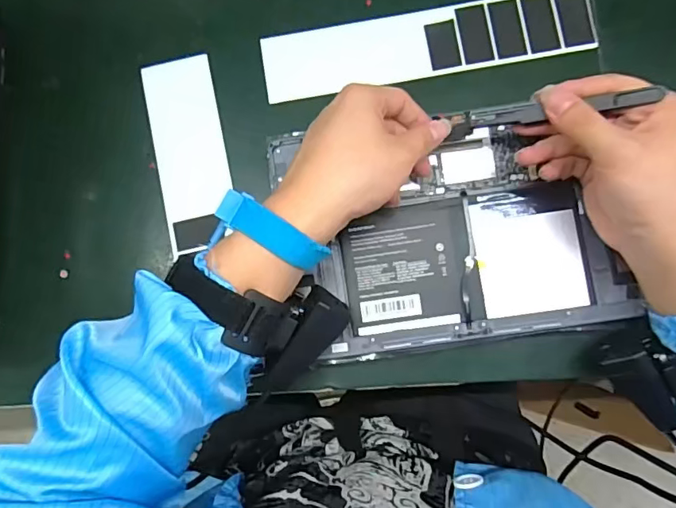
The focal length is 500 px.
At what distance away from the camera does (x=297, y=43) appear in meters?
0.41

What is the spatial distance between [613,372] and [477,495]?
0.13 meters

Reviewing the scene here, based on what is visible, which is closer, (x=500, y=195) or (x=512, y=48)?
(x=500, y=195)

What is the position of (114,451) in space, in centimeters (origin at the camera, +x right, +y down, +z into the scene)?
(-11.9, 10.5, 26.5)

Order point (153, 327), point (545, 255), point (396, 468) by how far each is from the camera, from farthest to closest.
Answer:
point (545, 255)
point (396, 468)
point (153, 327)

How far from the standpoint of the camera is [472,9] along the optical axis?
41.0cm

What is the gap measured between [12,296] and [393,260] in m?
0.31

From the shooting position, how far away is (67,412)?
0.891ft

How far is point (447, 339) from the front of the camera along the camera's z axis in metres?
0.36

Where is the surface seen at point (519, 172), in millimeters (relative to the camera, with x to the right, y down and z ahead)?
(134, -61, 370)

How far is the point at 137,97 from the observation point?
0.42 metres

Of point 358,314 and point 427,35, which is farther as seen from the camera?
point 427,35

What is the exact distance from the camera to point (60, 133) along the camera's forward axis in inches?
16.42

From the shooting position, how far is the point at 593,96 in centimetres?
31.0

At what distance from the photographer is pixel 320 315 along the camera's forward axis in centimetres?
31.7

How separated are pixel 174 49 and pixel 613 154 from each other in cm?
34.7

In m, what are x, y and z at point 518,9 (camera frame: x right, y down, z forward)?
(0.148, -0.199, 0.408)

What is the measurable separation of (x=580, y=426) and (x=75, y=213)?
2.636 feet

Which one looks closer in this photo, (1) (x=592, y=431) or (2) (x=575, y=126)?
(2) (x=575, y=126)

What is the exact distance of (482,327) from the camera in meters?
0.36

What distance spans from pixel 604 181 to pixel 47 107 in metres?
0.43

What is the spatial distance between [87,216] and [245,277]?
0.20m

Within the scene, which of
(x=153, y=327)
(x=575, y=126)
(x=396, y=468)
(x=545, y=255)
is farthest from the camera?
(x=545, y=255)
